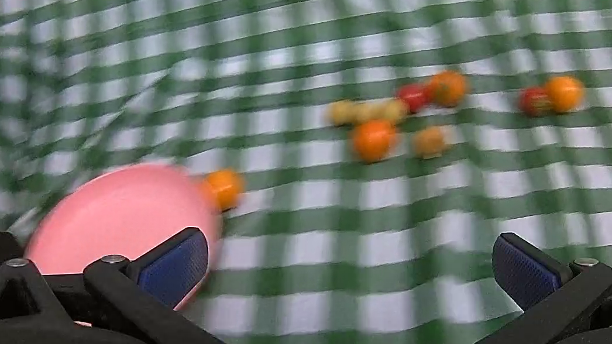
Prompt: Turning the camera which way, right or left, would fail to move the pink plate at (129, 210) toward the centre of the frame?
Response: right

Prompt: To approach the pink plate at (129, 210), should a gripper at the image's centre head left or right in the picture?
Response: left

